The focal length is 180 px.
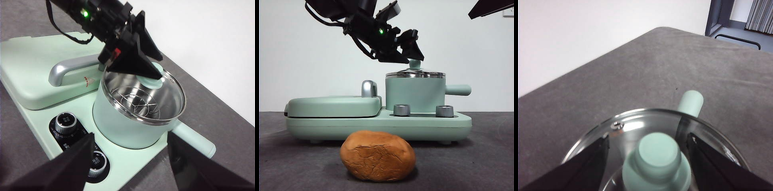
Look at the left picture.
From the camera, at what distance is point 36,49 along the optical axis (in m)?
0.36

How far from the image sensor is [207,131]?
1.652ft

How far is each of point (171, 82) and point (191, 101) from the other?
10.19 inches

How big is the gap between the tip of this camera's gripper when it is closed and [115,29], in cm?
17.1

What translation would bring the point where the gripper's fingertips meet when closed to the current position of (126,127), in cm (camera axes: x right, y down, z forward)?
(-0.8, 2.2, 16.0)

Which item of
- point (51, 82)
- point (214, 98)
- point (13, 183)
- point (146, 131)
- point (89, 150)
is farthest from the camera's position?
point (214, 98)

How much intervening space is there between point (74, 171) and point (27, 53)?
1.098 feet

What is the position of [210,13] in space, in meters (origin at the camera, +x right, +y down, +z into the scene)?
(0.259, -0.264, 0.584)

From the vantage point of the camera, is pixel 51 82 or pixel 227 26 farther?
pixel 227 26

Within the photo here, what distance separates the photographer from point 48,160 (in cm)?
31.6

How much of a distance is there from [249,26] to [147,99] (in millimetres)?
407

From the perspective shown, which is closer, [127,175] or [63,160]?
[63,160]

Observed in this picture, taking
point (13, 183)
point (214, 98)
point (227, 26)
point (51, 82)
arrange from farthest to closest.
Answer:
1. point (214, 98)
2. point (227, 26)
3. point (51, 82)
4. point (13, 183)

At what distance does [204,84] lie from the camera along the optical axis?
26.38 inches

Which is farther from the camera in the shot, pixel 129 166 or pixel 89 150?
pixel 129 166

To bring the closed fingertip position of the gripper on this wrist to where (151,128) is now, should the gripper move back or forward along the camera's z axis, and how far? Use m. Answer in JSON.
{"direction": "forward", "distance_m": 0.157}

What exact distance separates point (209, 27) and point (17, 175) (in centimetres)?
64.7

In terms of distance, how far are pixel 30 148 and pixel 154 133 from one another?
0.716ft

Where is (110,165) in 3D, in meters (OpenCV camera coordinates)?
(-0.032, 0.114, 0.290)

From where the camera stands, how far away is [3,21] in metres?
0.53

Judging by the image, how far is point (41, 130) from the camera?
0.957ft

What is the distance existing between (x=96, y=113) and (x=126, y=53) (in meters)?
0.13

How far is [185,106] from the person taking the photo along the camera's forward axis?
310 mm

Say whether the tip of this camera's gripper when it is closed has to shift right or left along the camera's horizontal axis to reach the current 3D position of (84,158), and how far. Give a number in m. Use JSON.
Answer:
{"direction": "left", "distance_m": 0.027}

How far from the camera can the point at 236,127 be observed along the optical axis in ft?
1.84

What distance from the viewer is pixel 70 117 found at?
30.3 centimetres

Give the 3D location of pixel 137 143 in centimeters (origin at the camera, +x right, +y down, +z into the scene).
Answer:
(1.2, 8.3, 30.9)
